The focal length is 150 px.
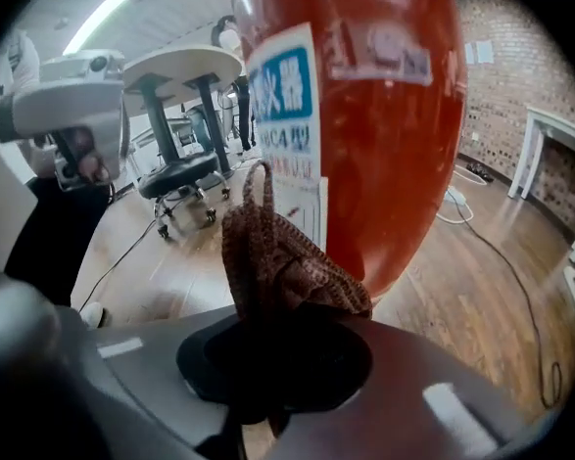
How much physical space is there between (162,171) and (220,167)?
685 mm

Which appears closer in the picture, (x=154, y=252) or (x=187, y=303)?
(x=187, y=303)

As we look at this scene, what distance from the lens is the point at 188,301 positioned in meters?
0.260

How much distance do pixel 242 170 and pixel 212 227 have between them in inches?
24.69

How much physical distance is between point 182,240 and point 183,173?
217mm

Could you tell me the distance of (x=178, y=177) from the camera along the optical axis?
34.5cm

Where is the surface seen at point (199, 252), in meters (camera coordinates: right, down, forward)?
(-0.249, 0.062, 0.375)

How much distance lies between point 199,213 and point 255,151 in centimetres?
97.1

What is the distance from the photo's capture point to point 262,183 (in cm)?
71.7

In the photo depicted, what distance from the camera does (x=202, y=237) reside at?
1.402 ft

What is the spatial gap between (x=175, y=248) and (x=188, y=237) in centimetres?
5.5

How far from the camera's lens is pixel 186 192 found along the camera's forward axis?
2.468 feet

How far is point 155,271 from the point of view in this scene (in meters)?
0.329

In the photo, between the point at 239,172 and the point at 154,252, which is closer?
the point at 154,252

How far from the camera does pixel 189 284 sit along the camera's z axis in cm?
29.5

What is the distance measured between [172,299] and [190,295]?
0.049m

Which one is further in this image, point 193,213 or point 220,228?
point 193,213

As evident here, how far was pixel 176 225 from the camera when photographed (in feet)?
1.646

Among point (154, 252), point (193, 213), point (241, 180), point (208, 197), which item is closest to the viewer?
point (154, 252)

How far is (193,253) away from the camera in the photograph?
0.375 meters

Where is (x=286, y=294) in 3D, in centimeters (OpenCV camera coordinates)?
(0.0, 4.0, 8.8)

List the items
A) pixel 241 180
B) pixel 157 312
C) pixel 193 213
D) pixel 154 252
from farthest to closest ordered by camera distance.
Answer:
1. pixel 241 180
2. pixel 193 213
3. pixel 154 252
4. pixel 157 312

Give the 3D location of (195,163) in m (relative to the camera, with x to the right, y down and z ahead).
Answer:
(-0.272, -0.199, 0.374)
